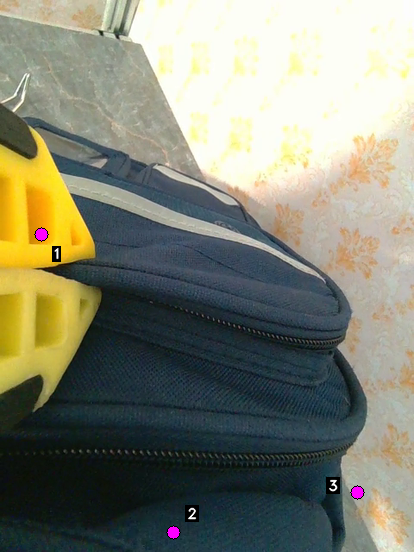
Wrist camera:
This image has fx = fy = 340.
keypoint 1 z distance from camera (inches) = 2.8
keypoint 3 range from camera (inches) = 16.6
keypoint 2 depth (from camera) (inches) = 3.0
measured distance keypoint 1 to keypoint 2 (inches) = 2.8
